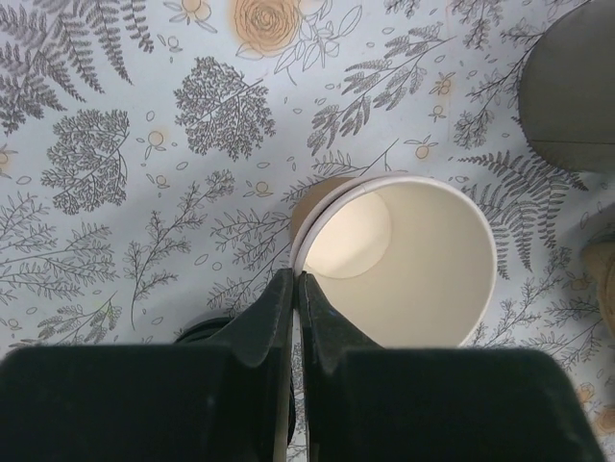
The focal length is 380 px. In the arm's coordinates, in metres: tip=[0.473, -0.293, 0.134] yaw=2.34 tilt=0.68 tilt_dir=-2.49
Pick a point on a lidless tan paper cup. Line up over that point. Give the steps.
Lidless tan paper cup: pixel (396, 245)
Going straight down, the gripper lands at: (283, 229)
Gap right in the image ~ 0.064 m
Gap up in the image ~ -0.003 m
Image right, in the arm's axes = (cos(yaw), sin(yaw)) = (cos(2.34), sin(2.34)) = (-0.696, 0.718)
Image up, in the arm's axes = (-sin(yaw), cos(yaw)) = (-0.718, -0.696)
Move = gap right * image right + gap up * image up = 0.064 * (-0.696, 0.718) + (-0.003) * (-0.718, -0.696) = (-0.042, 0.048) m
Goal = tip + move = (0.473, -0.293) + (-0.042, 0.048) = (0.431, -0.245) m
Length of the move = sqrt((-0.042)**2 + 0.048**2) = 0.064 m
Already lined up (within 0.02 m)? 0.064 >= 0.02, so no
